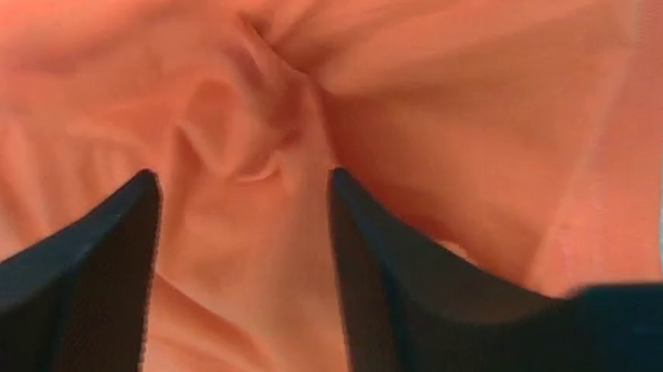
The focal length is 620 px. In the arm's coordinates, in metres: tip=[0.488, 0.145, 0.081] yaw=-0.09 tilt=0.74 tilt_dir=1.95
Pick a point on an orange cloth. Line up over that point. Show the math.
Orange cloth: at (458, 11)
Where the gripper would land: (304, 135)
Offset right in the image ≈ 0.043 m
Offset up in the image ≈ 0.038 m
Image right, in the arm's axes = (cos(yaw), sin(yaw)) = (cos(-0.09), sin(-0.09)) = (0.996, -0.090)
Image up, in the arm's axes = (-sin(yaw), cos(yaw)) = (0.090, 0.996)
Move = offset right × image right + offset up × image up = 0.043 × (0.996, -0.090) + 0.038 × (0.090, 0.996) = (0.046, 0.034) m
Target = tip + move = (0.488, 0.145) + (0.046, 0.034) = (0.534, 0.179) m
Length of the move = √(0.046² + 0.034²) = 0.057 m
Lined up to begin with (within 0.02 m)? 0.057 ≥ 0.02, so no
